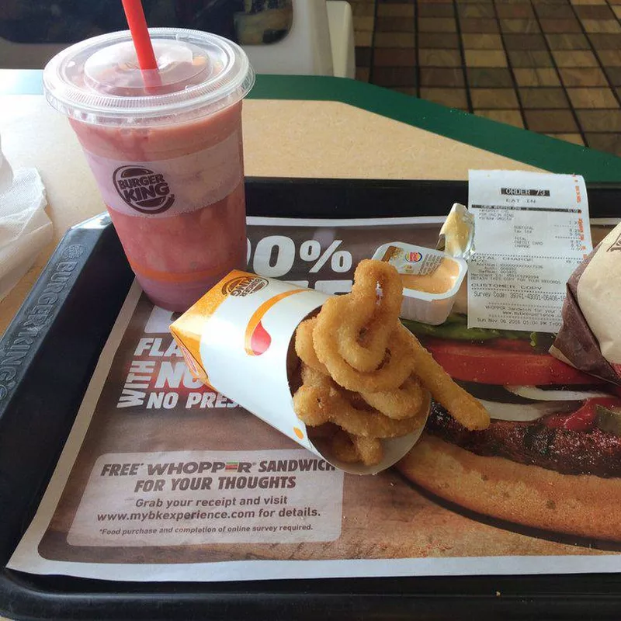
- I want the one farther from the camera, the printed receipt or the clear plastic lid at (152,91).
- the printed receipt
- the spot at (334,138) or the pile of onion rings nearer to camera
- the pile of onion rings
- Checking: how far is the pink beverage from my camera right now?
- roughly 42.7 cm
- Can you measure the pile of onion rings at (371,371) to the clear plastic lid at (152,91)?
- roughly 16.5 cm
